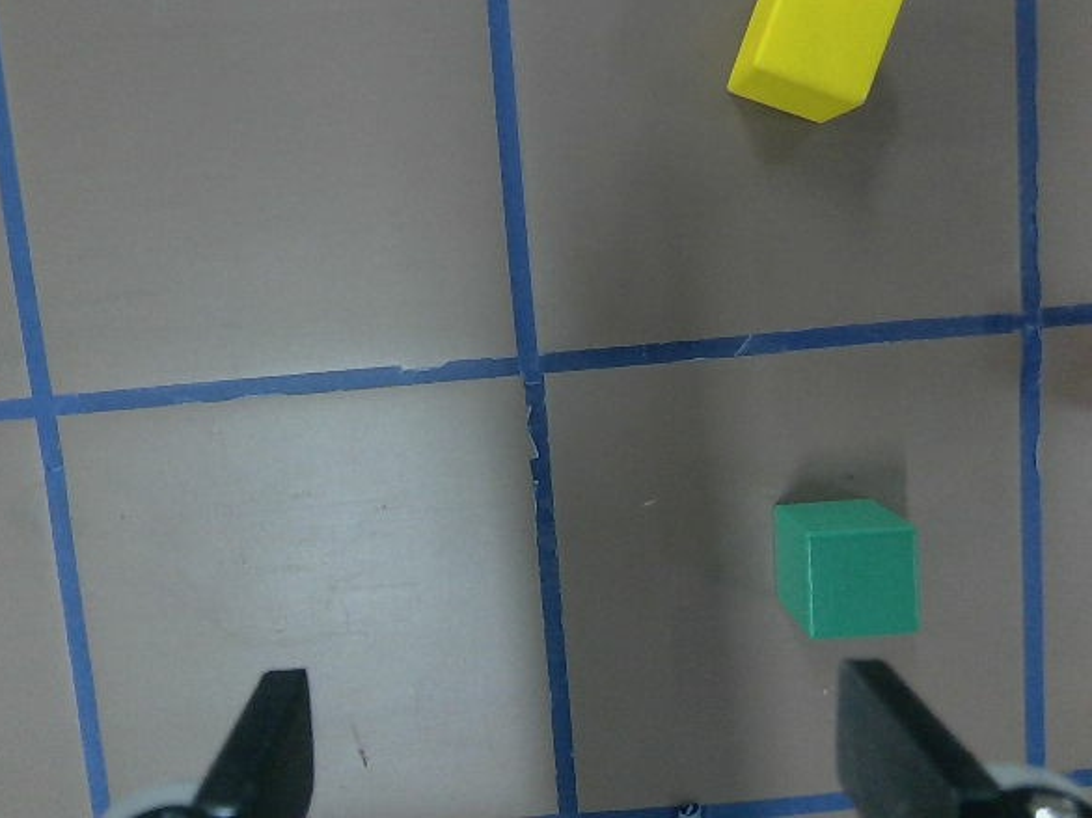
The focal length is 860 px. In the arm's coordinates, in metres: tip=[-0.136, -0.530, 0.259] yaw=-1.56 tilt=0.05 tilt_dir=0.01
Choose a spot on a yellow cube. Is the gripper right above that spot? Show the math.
Yellow cube: at (817, 34)
Going straight down, the gripper lands at: (531, 456)
Error right in the picture ≈ 0.119 m
Error up in the picture ≈ 0.180 m
Picture right, in the arm's axes = (cos(yaw), sin(yaw)) = (cos(-1.56), sin(-1.56)) = (0.011, -1.000)
Picture up, in the arm's axes = (-sin(yaw), cos(yaw)) = (1.000, 0.011)
Move = error right × picture right + error up × picture up = 0.119 × (0.011, -1.000) + 0.180 × (1.000, 0.011) = (0.181, -0.117) m
Target = tip + move = (-0.136, -0.530) + (0.181, -0.117) = (0.045, -0.647) m
Distance to move = √(0.181² + (-0.117)²) = 0.216 m
Lined up (within 0.02 m)? 0.216 ≥ 0.02, so no
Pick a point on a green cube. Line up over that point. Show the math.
Green cube: at (852, 567)
Going straight down, the gripper lands at: (531, 456)
Error right in the picture ≈ 0.137 m
Error up in the picture ≈ -0.044 m
Picture right, in the arm's axes = (cos(yaw), sin(yaw)) = (cos(-1.56), sin(-1.56)) = (0.011, -1.000)
Picture up, in the arm's axes = (-sin(yaw), cos(yaw)) = (1.000, 0.011)
Move = error right × picture right + error up × picture up = 0.137 × (0.011, -1.000) + (-0.044) × (1.000, 0.011) = (-0.042, -0.137) m
Target = tip + move = (-0.136, -0.530) + (-0.042, -0.137) = (-0.178, -0.667) m
Distance to move = √((-0.042)² + (-0.137)²) = 0.143 m
Lined up before the move (within 0.02 m)? 0.143 ≥ 0.02, so no
